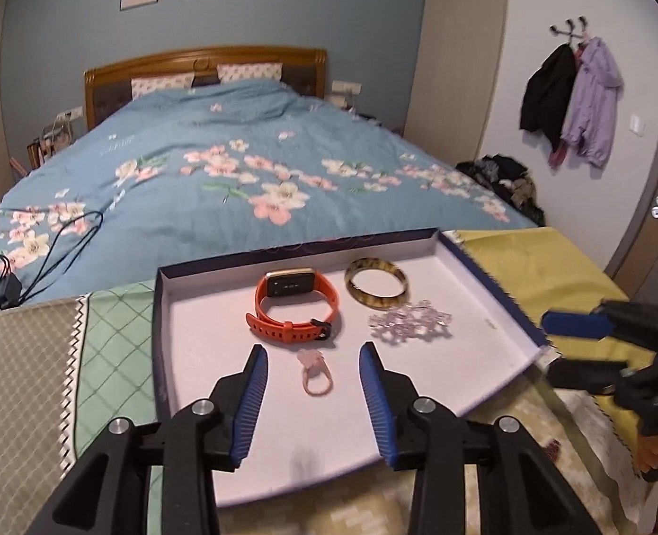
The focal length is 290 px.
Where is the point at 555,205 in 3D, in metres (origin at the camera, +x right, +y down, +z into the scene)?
(1.336, -0.376, 1.305)

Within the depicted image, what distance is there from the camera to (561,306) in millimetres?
291

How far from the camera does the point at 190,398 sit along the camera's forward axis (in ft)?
0.532

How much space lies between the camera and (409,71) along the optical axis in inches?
83.71

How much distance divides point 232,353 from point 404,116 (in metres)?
2.779

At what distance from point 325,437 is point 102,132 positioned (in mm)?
1583

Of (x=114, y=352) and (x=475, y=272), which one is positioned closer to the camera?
(x=114, y=352)

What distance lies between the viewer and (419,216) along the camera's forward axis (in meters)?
0.588

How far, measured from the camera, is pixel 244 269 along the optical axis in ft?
0.807

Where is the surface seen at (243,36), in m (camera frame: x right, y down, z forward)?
(-0.584, -1.680, 1.547)

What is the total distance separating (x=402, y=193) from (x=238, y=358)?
60.7cm

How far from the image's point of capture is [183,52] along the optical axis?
4.664 ft

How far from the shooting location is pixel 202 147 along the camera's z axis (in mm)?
681

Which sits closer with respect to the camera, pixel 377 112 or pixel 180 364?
pixel 180 364

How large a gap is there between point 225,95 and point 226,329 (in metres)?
1.739

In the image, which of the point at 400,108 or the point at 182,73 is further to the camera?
the point at 400,108

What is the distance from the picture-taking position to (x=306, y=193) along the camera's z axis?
56.7 centimetres

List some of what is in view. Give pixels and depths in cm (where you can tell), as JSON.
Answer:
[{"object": "tortoiseshell bangle", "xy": [376, 282]}, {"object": "small pink ring-like band", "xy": [317, 375]}, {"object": "yellow cloth", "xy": [532, 266], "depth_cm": 35.4}, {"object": "clear bead bracelet", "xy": [409, 325]}, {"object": "blue floral bed", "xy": [234, 171], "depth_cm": 57.6}, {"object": "black cable", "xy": [7, 291]}]
